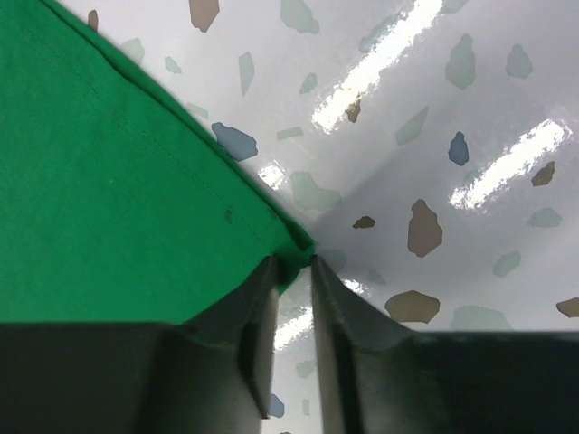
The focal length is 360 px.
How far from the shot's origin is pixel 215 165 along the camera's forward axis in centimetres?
14.8

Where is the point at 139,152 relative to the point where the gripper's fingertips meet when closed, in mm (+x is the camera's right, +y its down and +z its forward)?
(-68, -49, 6)

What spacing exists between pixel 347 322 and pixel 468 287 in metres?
0.077

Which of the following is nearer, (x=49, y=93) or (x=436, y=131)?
(x=436, y=131)

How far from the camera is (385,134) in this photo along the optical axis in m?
0.126

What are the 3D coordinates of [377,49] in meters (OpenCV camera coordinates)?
(0.027, -0.058, 0.118)

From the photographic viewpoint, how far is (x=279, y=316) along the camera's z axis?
0.548 ft

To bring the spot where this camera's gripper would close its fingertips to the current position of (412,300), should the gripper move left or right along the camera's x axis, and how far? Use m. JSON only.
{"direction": "right", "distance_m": 0.048}

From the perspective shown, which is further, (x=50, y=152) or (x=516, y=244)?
(x=50, y=152)

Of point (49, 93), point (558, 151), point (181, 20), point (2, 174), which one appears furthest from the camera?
point (2, 174)

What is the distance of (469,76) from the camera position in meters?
0.113

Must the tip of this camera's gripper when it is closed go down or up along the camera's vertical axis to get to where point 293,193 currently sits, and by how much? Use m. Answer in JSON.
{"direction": "up", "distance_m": 0.030}

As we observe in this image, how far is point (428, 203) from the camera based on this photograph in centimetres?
13.0

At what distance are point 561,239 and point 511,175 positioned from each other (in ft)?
0.092

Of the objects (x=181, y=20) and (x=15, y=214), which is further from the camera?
(x=15, y=214)

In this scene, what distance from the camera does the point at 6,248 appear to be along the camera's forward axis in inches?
7.91

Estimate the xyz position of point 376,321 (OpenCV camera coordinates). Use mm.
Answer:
(18, 23, 81)

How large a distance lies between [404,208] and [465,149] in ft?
0.094

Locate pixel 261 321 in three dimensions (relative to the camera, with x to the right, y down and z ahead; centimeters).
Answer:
(-0.8, 2.3, 8.1)

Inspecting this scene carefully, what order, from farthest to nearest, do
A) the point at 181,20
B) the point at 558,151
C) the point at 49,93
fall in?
the point at 49,93
the point at 181,20
the point at 558,151

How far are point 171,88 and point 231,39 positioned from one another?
33 mm

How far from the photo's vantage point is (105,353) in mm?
32

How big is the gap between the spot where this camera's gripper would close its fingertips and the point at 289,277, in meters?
0.008

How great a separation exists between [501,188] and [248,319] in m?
0.096

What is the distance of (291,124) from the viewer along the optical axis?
135 millimetres

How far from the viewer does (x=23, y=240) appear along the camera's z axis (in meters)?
0.195

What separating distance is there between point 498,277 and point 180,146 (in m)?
0.136
